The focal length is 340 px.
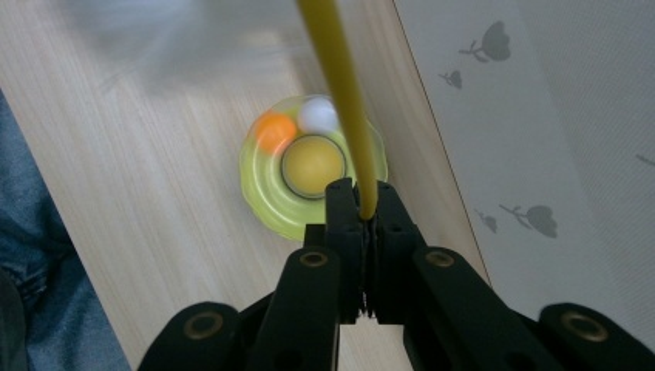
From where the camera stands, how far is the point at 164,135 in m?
0.228

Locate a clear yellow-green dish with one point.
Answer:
(266, 192)

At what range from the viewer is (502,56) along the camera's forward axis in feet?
0.535

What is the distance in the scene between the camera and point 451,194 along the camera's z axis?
257 mm

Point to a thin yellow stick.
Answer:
[340, 93]

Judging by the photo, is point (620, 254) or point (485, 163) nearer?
point (620, 254)

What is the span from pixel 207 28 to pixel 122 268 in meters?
0.174

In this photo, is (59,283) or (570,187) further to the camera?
(59,283)

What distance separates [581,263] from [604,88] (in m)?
0.087

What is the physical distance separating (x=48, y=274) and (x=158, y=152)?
0.150 meters

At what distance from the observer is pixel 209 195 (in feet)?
0.763

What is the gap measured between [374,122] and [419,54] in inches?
2.22

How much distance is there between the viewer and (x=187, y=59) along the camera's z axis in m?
0.230

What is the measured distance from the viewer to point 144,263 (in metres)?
0.227

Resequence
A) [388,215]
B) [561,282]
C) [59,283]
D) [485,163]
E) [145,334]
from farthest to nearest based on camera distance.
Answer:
1. [59,283]
2. [145,334]
3. [485,163]
4. [561,282]
5. [388,215]

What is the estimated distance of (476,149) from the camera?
0.212 metres

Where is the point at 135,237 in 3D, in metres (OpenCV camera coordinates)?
(-0.130, 0.035, 0.226)

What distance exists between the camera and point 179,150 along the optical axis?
23.0 cm

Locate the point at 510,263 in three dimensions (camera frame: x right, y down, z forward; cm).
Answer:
(12.1, 5.2, 22.0)
